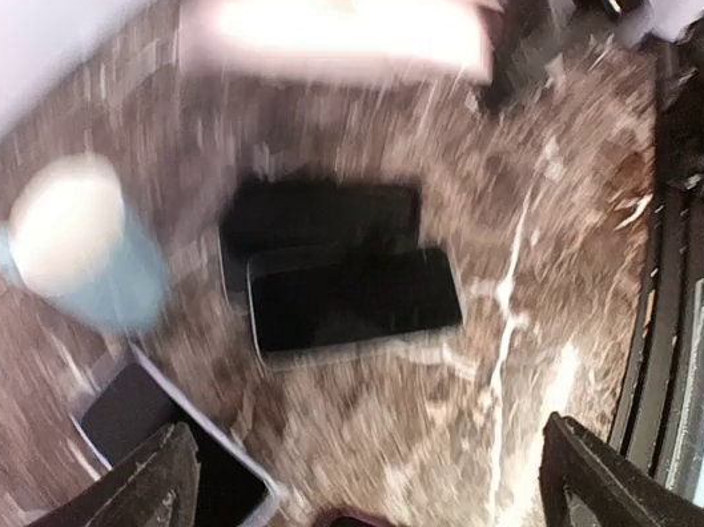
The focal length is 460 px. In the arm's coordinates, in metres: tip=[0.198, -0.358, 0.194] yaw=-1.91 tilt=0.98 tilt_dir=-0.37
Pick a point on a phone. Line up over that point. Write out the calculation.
Phone: pixel (314, 297)
Where the gripper would land: (353, 461)
Offset right in the image ≈ -0.027 m
Offset up in the image ≈ 0.111 m
Image right, in the arm's axes = (cos(yaw), sin(yaw)) = (cos(-1.91), sin(-1.91)) = (-0.333, -0.943)
Image up, in the arm's axes = (-sin(yaw), cos(yaw)) = (0.943, -0.333)
Move = offset right * image right + offset up * image up = -0.027 * (-0.333, -0.943) + 0.111 * (0.943, -0.333) = (0.114, -0.012) m
Goal = tip + move = (0.198, -0.358) + (0.114, -0.012) = (0.312, -0.370) m
Distance to move = sqrt(0.114^2 + (-0.012)^2) = 0.115 m
Lined up already (within 0.02 m)? 0.115 >= 0.02, so no
